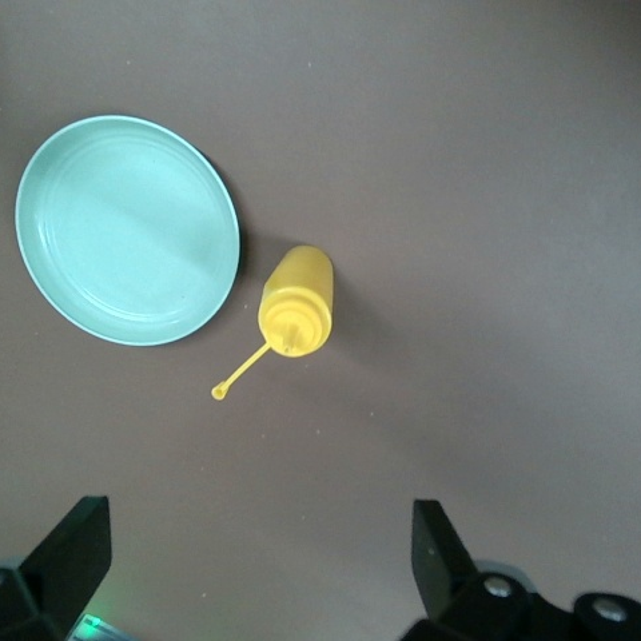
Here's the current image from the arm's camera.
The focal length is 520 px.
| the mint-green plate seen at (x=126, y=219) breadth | 20 centimetres. |
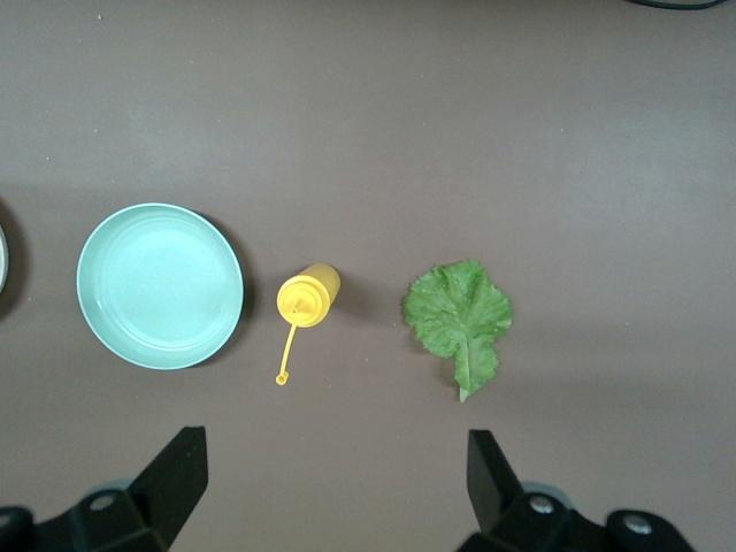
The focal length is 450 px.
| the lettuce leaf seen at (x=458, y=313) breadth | 11 centimetres. |
